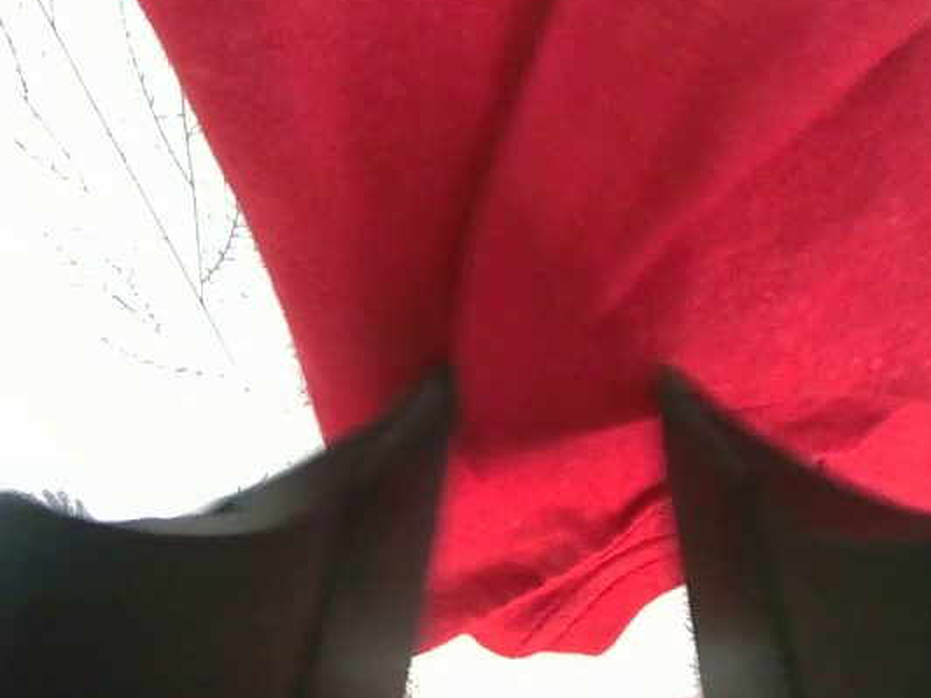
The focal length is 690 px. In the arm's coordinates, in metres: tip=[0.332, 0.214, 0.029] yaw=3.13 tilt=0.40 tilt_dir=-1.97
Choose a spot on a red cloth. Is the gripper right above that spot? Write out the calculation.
Red cloth: pixel (767, 125)
Where the gripper would land: (554, 377)
Offset right in the picture ≈ 0.033 m
Offset up in the picture ≈ 0.058 m
Picture right, in the arm's axes = (cos(yaw), sin(yaw)) = (cos(3.13), sin(3.13)) = (-1.000, 0.012)
Picture up, in the arm's axes = (-sin(yaw), cos(yaw)) = (-0.012, -1.000)
Move = offset right * picture right + offset up * picture up = 0.033 * (-1.000, 0.012) + 0.058 * (-0.012, -1.000) = (-0.034, -0.058) m
New position = tip + move = (0.332, 0.214) + (-0.034, -0.058) = (0.298, 0.156) m
Distance to move = sqrt((-0.034)^2 + (-0.058)^2) = 0.067 m
Lined up (within 0.02 m)? 0.067 >= 0.02, so no
